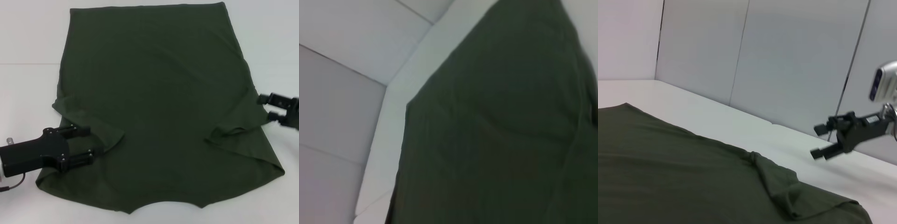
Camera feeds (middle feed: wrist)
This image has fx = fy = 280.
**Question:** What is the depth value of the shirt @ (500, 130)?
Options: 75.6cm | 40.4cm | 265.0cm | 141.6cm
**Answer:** 40.4cm

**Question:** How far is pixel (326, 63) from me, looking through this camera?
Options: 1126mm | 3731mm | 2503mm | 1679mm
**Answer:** 1126mm

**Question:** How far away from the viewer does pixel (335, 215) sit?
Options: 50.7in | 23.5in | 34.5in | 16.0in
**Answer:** 34.5in

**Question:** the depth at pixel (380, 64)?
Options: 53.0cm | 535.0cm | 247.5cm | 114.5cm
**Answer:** 114.5cm

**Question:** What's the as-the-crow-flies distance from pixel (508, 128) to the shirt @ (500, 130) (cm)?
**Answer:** 1.7cm

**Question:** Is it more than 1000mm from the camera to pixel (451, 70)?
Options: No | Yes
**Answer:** No

